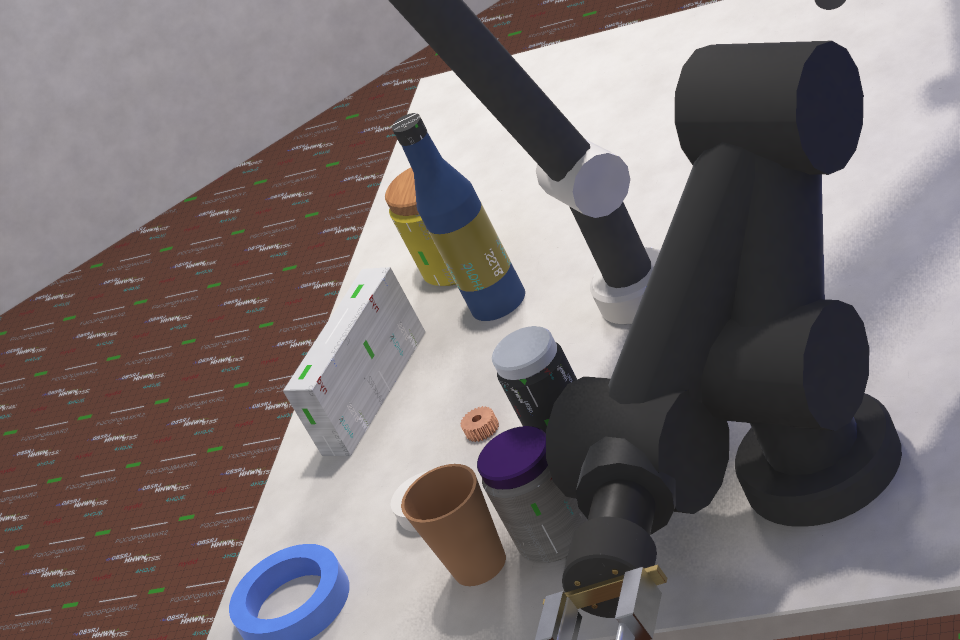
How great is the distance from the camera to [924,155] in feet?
7.20

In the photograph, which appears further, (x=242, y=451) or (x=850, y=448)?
(x=242, y=451)

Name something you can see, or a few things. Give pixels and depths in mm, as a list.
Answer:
- gear [479, 424]: 2121 mm
- cup [455, 523]: 1913 mm

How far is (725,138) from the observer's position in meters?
1.77

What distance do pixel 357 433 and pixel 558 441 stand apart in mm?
399

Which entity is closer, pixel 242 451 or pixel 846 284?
pixel 846 284

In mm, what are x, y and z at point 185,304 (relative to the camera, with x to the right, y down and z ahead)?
(-563, -30, 4293)

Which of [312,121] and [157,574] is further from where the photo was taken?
[312,121]

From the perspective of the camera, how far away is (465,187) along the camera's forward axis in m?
2.21

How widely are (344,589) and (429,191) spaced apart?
1.357 feet

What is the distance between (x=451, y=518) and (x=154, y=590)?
180.1 centimetres

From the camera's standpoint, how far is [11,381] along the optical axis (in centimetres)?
433.5

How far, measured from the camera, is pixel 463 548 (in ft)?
6.34

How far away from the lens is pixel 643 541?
5.694 ft

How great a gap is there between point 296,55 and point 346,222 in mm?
496

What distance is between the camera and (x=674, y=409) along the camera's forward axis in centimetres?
179.9

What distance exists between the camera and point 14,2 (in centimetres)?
432.3

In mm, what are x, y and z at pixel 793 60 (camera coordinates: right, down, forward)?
(243, -201, 1741)
